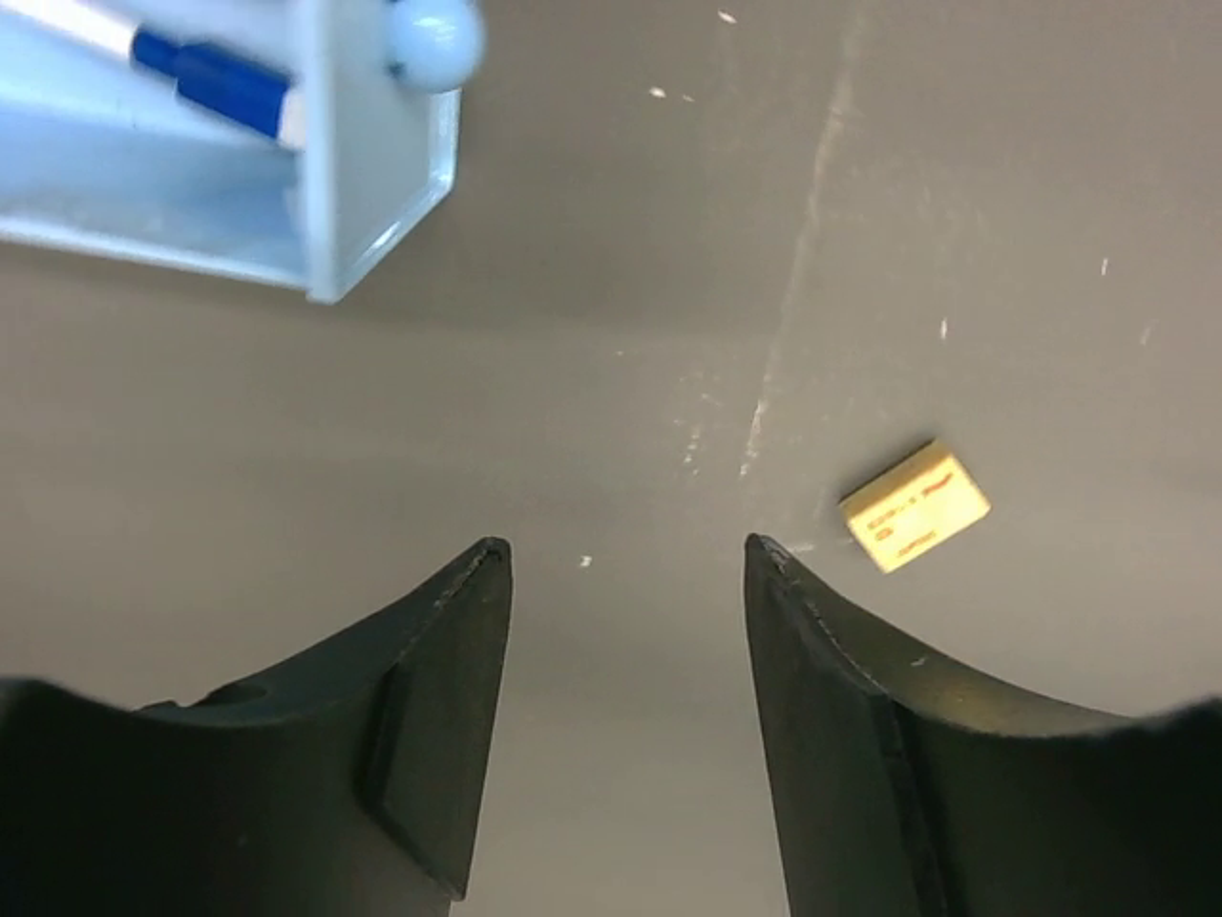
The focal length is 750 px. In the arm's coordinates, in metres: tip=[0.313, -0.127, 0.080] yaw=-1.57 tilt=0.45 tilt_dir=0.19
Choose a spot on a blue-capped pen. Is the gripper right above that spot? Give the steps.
Blue-capped pen: pixel (201, 73)
Where the gripper would land: (649, 429)
Gap right in the picture ≈ -0.095 m
Gap up in the picture ≈ 0.090 m
Picture right, in the arm's axes = (cos(yaw), sin(yaw)) = (cos(-1.57), sin(-1.57)) = (0.001, -1.000)
Picture up, in the arm's axes = (-sin(yaw), cos(yaw)) = (1.000, 0.001)
Move = gap right × picture right + gap up × picture up = -0.095 × (0.001, -1.000) + 0.090 × (1.000, 0.001) = (0.090, 0.095) m
Target = tip + move = (0.313, -0.127) + (0.090, 0.095) = (0.403, -0.032) m
Length of the move = √(0.090² + 0.095²) = 0.131 m
Lined up (within 0.02 m)? 0.131 ≥ 0.02, so no
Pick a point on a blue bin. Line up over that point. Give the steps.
Blue bin: pixel (373, 191)
Where the gripper would land: (649, 429)
Gap right in the picture ≈ -0.044 m
Gap up in the picture ≈ 0.068 m
Picture right, in the arm's axes = (cos(yaw), sin(yaw)) = (cos(-1.57), sin(-1.57)) = (0.001, -1.000)
Picture up, in the arm's axes = (-sin(yaw), cos(yaw)) = (1.000, 0.001)
Move = gap right × picture right + gap up × picture up = -0.044 × (0.001, -1.000) + 0.068 × (1.000, 0.001) = (0.068, 0.044) m
Target = tip + move = (0.313, -0.127) + (0.068, 0.044) = (0.381, -0.083) m
Length of the move = √(0.068² + 0.044²) = 0.081 m
Already lined up (within 0.02 m)? 0.081 ≥ 0.02, so no
